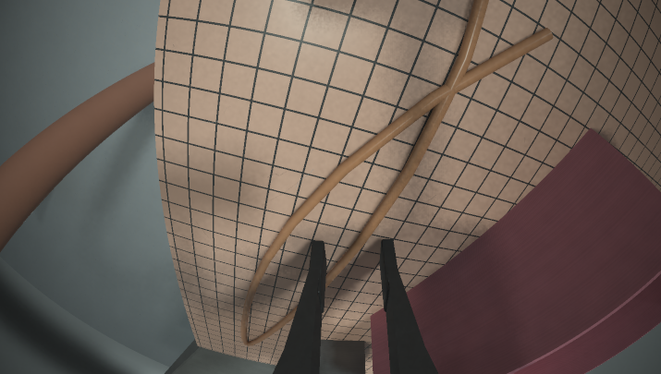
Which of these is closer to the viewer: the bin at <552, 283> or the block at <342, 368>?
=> Pretty sure it's the bin.
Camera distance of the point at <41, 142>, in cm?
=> About 28.9 cm.
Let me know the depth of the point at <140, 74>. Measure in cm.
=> 53.5 cm.
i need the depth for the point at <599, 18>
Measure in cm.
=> It's about 6.2 cm away.
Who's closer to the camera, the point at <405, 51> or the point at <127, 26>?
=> The nearer one is the point at <405, 51>.
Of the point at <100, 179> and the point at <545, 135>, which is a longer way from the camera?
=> Farther: the point at <100, 179>
